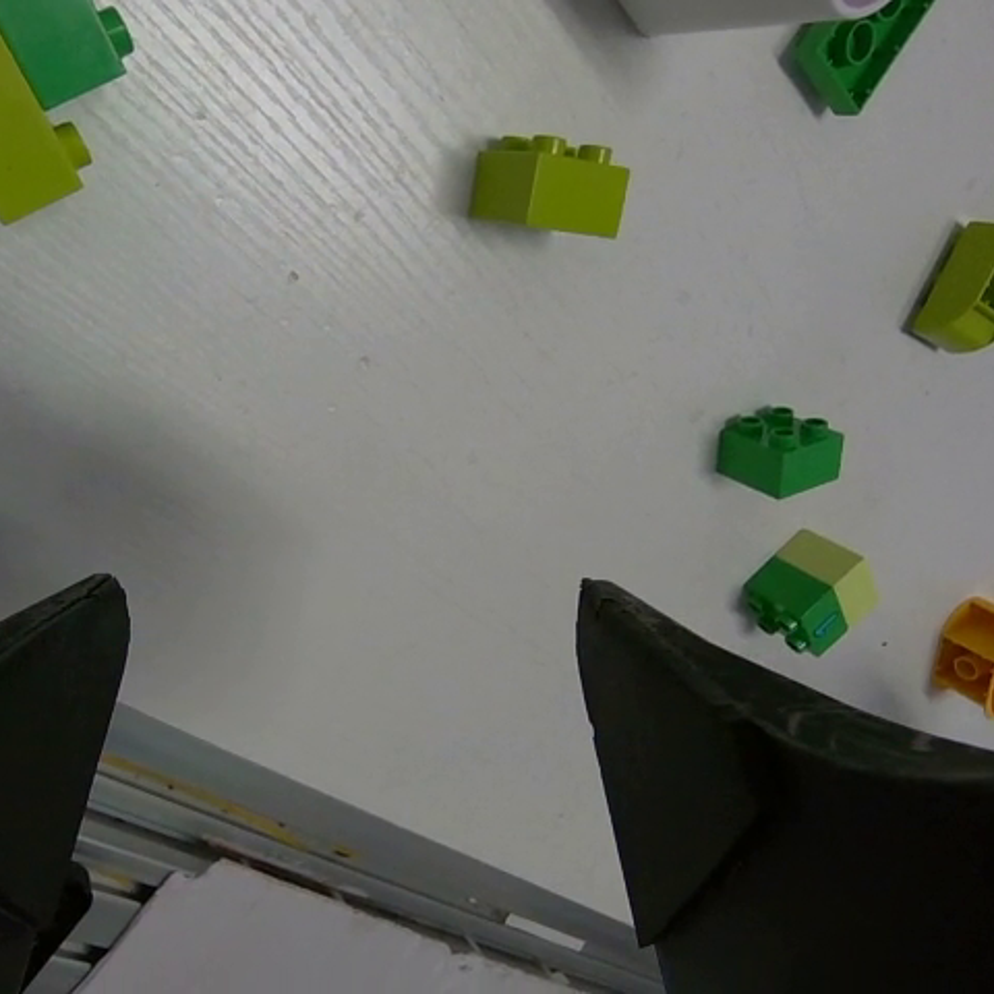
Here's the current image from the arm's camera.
If the photo were cut along a vertical line running between the yellow brick located at [23, 160] and the small green brick located at [777, 454], which piece would hold the yellow brick located at [23, 160], the left or right one?

left

Which side of the yellow brick located at [23, 160], left or right as the camera sees it, would you poke so that it slides closer to the small green brick located at [777, 454]?

left

If you moved straight from the lens to each object at the same pace, which trip, to the small green brick located at [777, 454] or the yellow brick located at [23, 160], would be quicker?

the yellow brick

Is it false that the yellow brick located at [23, 160] is closer to the camera than the small green brick located at [777, 454]?

no

Which of the small green brick located at [777, 454] or the yellow brick located at [23, 160] sits with a smaller gap to the image's upper border?

the yellow brick

